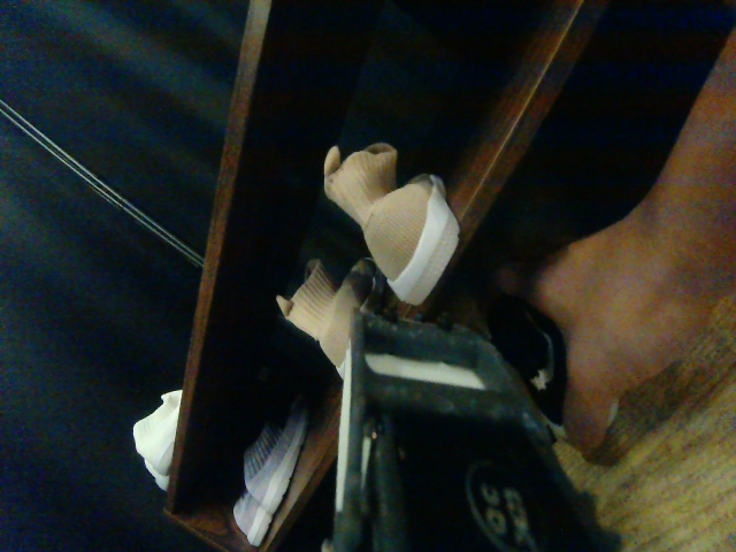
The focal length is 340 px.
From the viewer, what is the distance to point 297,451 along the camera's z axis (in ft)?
1.144

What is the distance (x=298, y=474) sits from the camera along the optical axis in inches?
13.26

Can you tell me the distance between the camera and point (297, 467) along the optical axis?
0.344 meters
